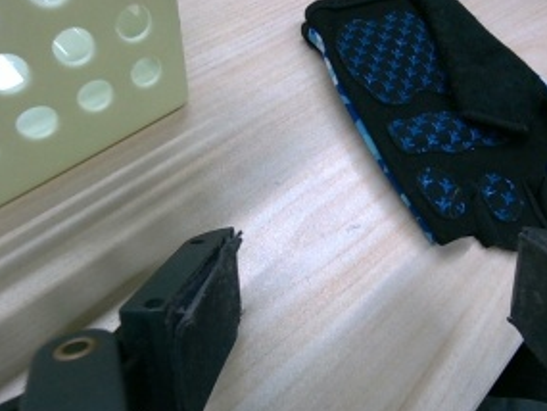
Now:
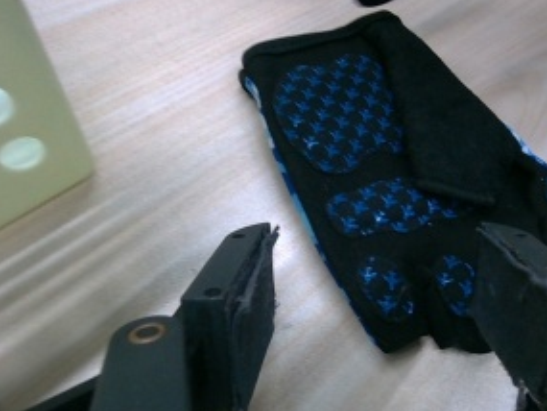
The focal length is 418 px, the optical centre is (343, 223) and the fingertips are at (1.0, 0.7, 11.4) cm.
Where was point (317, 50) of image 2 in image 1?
[369, 7]
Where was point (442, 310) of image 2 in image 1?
[487, 214]
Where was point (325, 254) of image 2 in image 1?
[388, 166]
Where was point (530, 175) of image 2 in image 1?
out of view
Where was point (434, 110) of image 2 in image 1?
[473, 56]
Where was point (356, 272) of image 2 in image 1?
[415, 179]
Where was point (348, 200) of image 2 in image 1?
[404, 125]
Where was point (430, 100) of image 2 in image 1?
[469, 48]
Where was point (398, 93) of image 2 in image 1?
[440, 42]
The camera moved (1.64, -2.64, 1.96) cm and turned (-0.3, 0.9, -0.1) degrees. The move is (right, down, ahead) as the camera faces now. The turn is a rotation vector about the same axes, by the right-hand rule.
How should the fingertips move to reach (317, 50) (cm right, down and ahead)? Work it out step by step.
Match in image 1: (369, 7)
Lens distortion: small
With the camera's turn undone = (369, 7) rotated by (0.3, -0.9, 0.1) degrees = (363, 4)
Shift in x = 363 - 317 = 46 px
Pixels from centre = 363 - 343 = 20 px
Depth = (focal length × move right - pixels from centre × move ahead) / shift = (418 × 1.64 - 20 × 1.96) / 46 = (685.52 - 39.2) / 46 = 646.32 / 46 = 14.1 cm
Right of the camera = (x - centre x) × depth / focal length = (317 - 343) × 14.1 / 418 = -0.9 cm
Down from the camera = (y - centre y) × depth / focal length = (50 - 223) × 14.1 / 418 = -5.8 cm
Offset = (right, down, depth) - fingertips = (-0.9, -5.8, 14.1) - (1.0, 0.7, 11.4) = (-1.9, -6.5, 2.7) cm
Between the fingers? no
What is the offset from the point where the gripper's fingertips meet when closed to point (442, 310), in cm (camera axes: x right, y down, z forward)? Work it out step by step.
Match in image 1: (487, 214)
Lens distortion: small
With the camera's turn undone = (487, 214) rotated by (0.3, -0.9, 0.1) degrees = (480, 212)
Shift in y = 212 - 310 = -98 px
Pixels from centre = 212 - 223 = -11 px
Depth = (focal length × move down - pixels from centre × move ahead) / shift = (418 × (-2.64) - (-11) × 1.96) / (-98) = (-1103.52 - (-21.56)) / (-98) = -1081.96 / (-98) = 11.0 cm
Right of the camera = (x - centre x) × depth / focal length = (442 - 343) × 11.0 / 418 = 2.6 cm
Down from the camera = (y - centre y) × depth / focal length = (310 - 223) × 11.0 / 418 = 2.3 cm
Offset = (right, down, depth) - fingertips = (2.6, 2.3, 11.0) - (1.0, 0.7, 11.4) = (1.6, 1.6, -0.4) cm
Between the fingers? maybe
